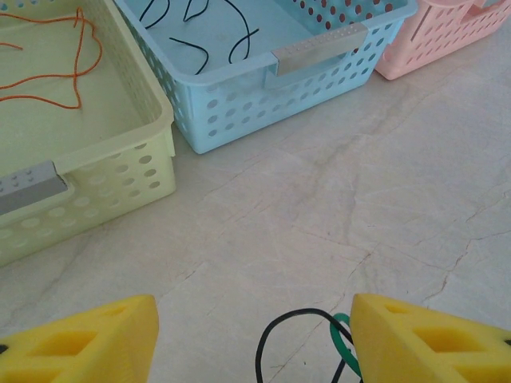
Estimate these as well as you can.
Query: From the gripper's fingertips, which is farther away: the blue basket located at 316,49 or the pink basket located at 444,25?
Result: pink basket
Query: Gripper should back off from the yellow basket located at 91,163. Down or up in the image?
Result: down
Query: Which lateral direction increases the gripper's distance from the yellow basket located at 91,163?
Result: right
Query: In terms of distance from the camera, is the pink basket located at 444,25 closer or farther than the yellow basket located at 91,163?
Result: farther
